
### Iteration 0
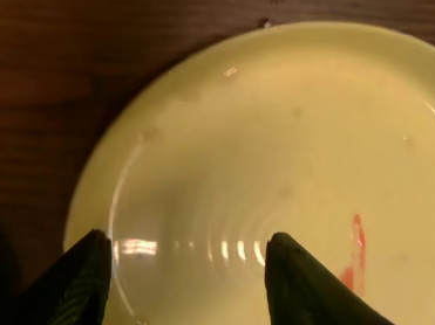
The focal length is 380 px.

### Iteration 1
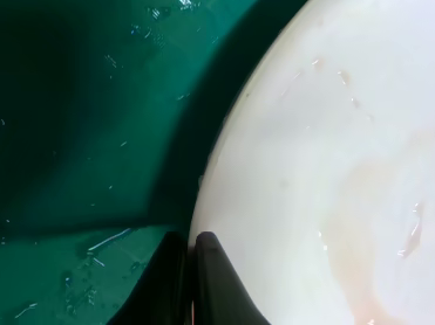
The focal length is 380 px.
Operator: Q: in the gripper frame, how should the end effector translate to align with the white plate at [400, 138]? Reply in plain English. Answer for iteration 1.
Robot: Roughly 2.6 in to the right and 0.6 in up.
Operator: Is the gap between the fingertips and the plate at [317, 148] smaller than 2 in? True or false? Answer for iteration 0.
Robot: false
